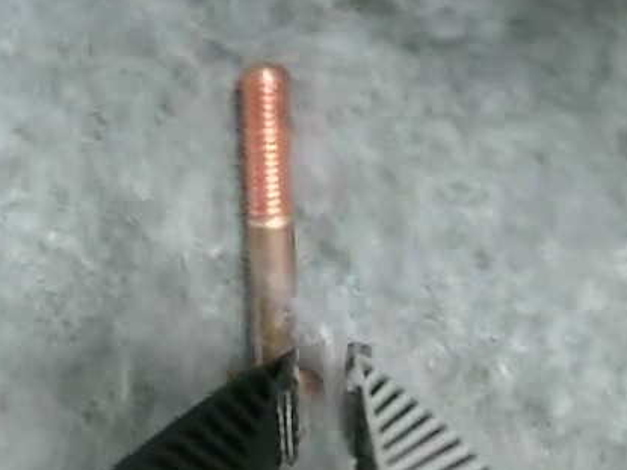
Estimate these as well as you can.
camera depth of the copper bolt seen at (268, 198) = 13.9cm.
depth of point (496, 256) = 14.2cm.
estimated 3D distance, the copper bolt seen at (268, 198) to point (496, 256) = 4.9cm.
lens-to-point (617, 35) distance = 12.6cm.
depth at point (518, 201) = 13.7cm.
point (561, 346) camera distance = 14.5cm.
point (384, 410) distance from viewpoint = 10.8cm.
lens-to-point (172, 111) distance = 14.3cm.
